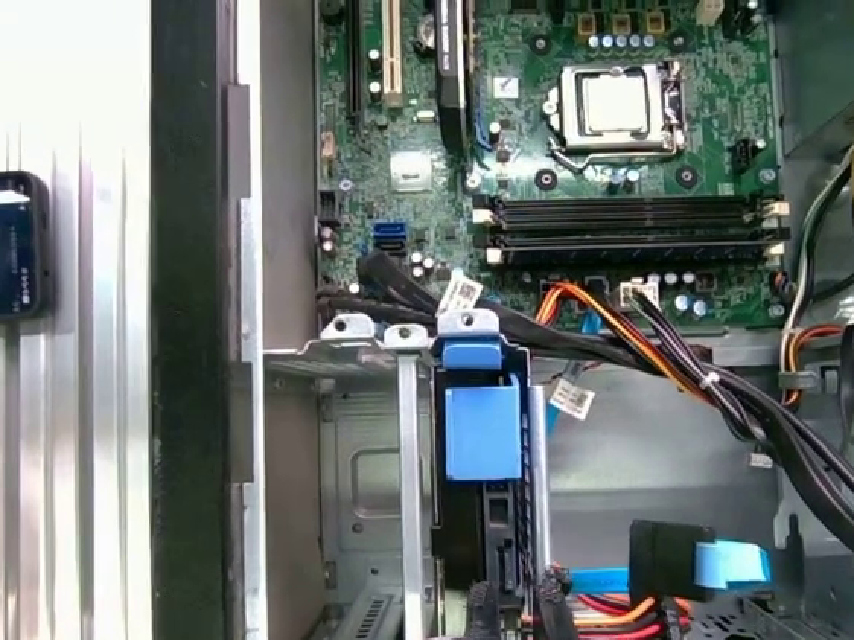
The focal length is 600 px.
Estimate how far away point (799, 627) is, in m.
0.29
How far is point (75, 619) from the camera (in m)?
0.32
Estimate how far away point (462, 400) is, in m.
0.17
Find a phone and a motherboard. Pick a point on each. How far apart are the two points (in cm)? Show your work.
Phone: at (22, 267), depth ≈ 31.7 cm
Motherboard: at (519, 145), depth ≈ 32.0 cm
Gap across the image ≈ 27.3 cm
Depth gap = 32.0 − 31.7 = 0.3 cm
Total distance = √(gap across the image² + depth gap²) = √(27.3² + 0.3²) = 27.3 cm
